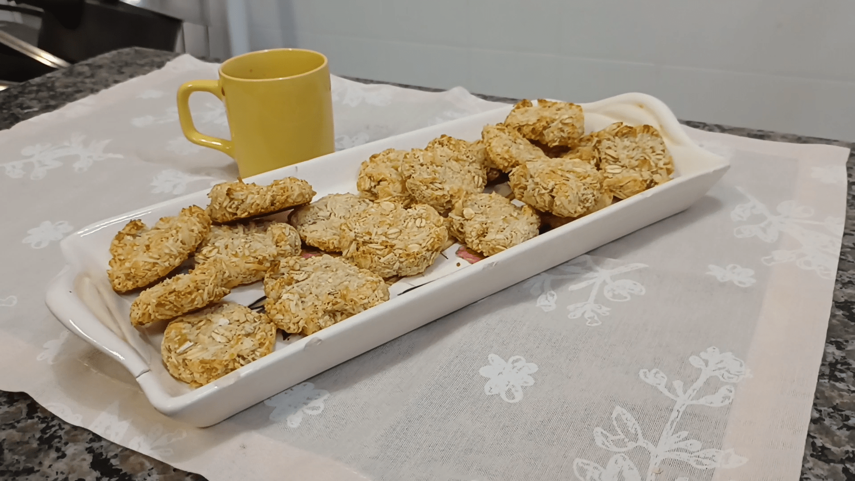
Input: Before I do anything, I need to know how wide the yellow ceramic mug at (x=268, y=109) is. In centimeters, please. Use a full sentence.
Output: The true width of the yellow ceramic mug at (x=268, y=109) is 10.5 centimeters.
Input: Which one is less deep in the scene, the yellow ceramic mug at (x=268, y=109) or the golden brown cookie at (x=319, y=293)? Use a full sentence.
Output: Depth-wise, of the yellow ceramic mug at (x=268, y=109) and the golden brown cookie at (x=319, y=293), the nearer is the golden brown cookie.
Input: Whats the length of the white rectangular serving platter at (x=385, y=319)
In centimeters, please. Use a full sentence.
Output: A ruler laid along the white rectangular serving platter at (x=385, y=319) would read about 34.6 centimeters.
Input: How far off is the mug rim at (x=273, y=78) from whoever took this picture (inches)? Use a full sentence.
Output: The estimated depth of the mug rim at (x=273, y=78) from the camera is 22.4 inches.
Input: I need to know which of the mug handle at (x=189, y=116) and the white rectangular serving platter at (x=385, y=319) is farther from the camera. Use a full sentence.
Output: For the mug handle at (x=189, y=116) versus the white rectangular serving platter at (x=385, y=319), the deeper object is the mug handle.
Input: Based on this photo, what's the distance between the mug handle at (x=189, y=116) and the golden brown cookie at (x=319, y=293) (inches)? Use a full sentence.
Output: The distance separating the mug handle at (x=189, y=116) and the golden brown cookie at (x=319, y=293) is roughly 9.5 inches.
